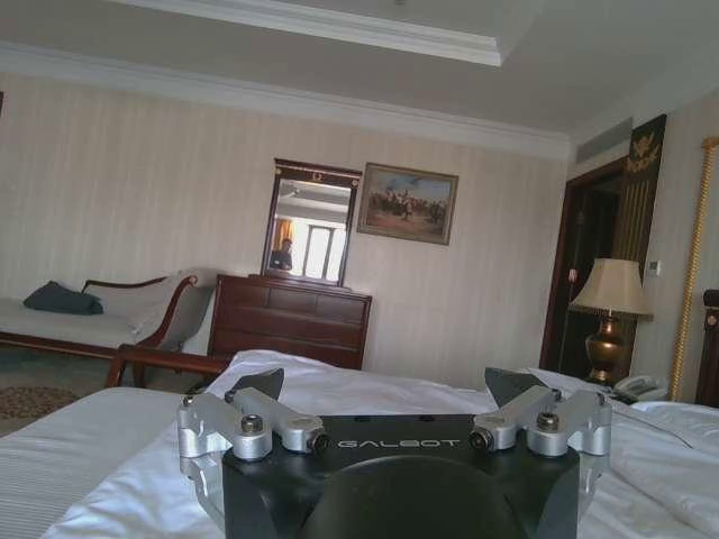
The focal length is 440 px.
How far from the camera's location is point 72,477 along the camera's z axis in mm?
989

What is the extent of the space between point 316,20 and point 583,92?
1.82 metres

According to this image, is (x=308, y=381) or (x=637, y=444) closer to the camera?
(x=637, y=444)

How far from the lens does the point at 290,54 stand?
118.33 inches

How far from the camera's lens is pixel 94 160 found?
11.732 feet

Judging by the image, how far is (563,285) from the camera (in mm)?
3567

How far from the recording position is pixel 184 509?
25.52 inches

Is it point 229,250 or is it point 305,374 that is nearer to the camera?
point 305,374

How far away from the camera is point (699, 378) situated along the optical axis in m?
1.98

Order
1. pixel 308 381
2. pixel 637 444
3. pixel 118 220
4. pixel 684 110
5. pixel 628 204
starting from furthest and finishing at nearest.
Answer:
1. pixel 118 220
2. pixel 628 204
3. pixel 684 110
4. pixel 308 381
5. pixel 637 444

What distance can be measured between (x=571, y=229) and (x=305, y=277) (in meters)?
2.21

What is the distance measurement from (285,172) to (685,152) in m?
2.66

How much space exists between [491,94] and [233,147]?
6.728 ft

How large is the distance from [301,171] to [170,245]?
1.23 m

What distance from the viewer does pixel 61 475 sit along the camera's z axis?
993mm

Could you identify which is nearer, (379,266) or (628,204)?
(628,204)

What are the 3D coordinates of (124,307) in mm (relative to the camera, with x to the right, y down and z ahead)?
(-1851, 269, 3470)

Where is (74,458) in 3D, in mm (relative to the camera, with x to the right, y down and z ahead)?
(-695, 455, 1073)

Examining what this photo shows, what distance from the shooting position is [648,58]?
8.130ft

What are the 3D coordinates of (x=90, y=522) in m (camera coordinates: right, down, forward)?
(-0.356, 0.331, 0.582)

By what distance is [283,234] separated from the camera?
3607 millimetres

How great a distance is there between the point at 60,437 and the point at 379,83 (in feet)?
9.65

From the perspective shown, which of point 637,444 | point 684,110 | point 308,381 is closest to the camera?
point 637,444
